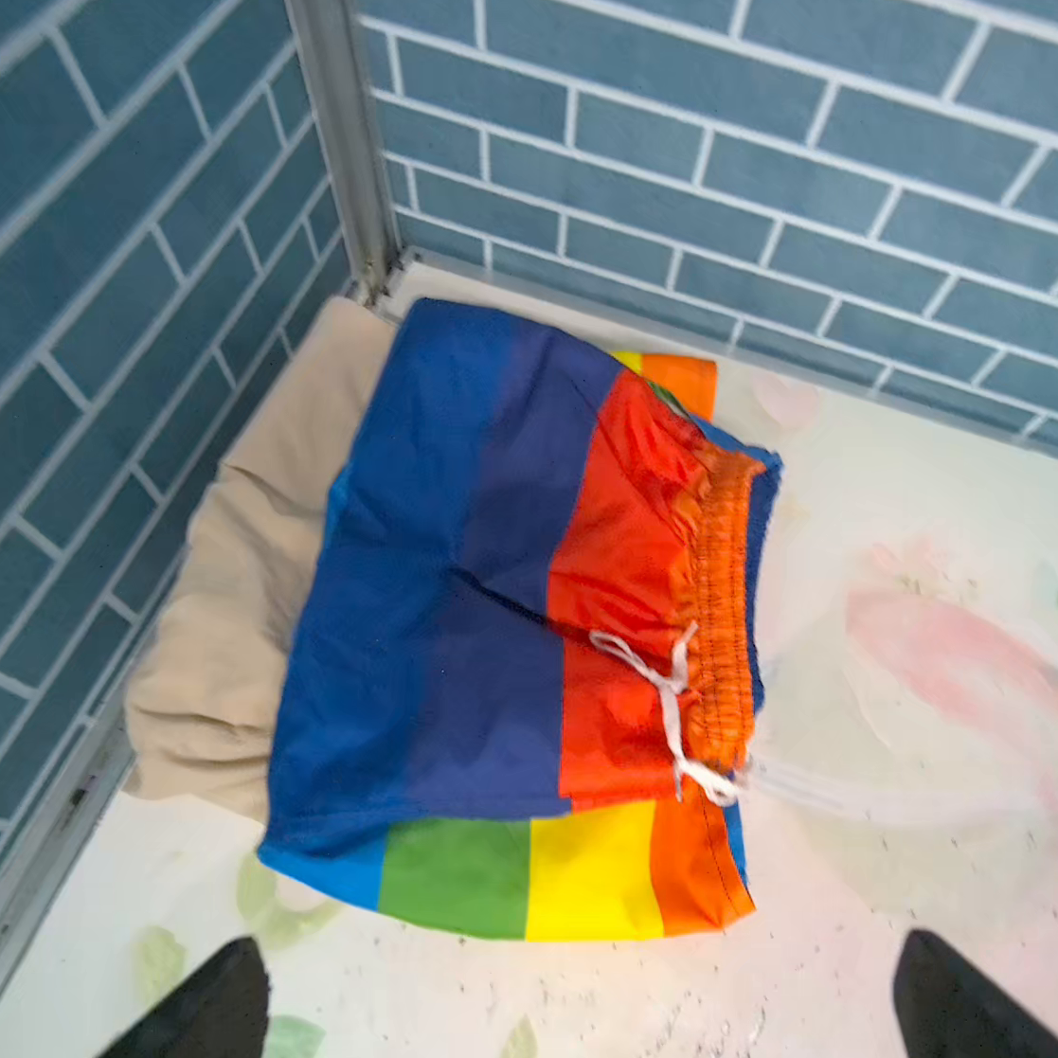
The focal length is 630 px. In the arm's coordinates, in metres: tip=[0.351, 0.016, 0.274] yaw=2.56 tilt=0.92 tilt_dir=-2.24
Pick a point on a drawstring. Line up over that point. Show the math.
Drawstring: at (669, 693)
Spot straight below the gripper: (512, 933)
Error right in the image ≈ 0.072 m
Error up in the image ≈ 0.099 m
Image right, in the arm's axes = (cos(yaw), sin(yaw)) = (cos(2.56), sin(2.56)) = (-0.836, 0.549)
Image up, in the arm's axes = (-sin(yaw), cos(yaw)) = (-0.549, -0.836)
Move = error right · image right + error up · image up = 0.072 · (-0.836, 0.549) + 0.099 · (-0.549, -0.836) = (-0.115, -0.043) m
Target = tip + move = (0.351, 0.016) + (-0.115, -0.043) = (0.236, -0.027) m
Length of the move = √((-0.115)² + (-0.043)²) = 0.123 m
Lined up before the move (within 0.02 m)? 0.123 ≥ 0.02, so no
